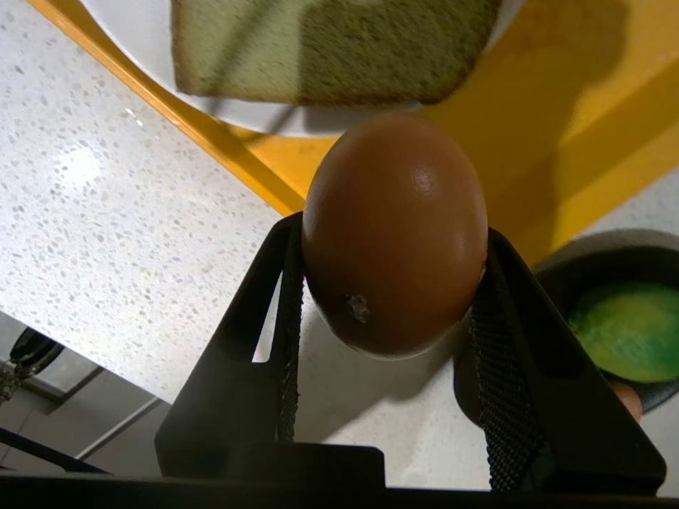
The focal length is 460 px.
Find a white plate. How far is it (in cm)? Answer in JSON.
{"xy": [126, 22], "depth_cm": 19.2}
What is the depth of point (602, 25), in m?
0.22
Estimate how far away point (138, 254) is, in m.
0.28
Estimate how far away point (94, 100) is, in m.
0.23
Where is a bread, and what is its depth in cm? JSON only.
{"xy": [296, 51], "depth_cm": 19.2}
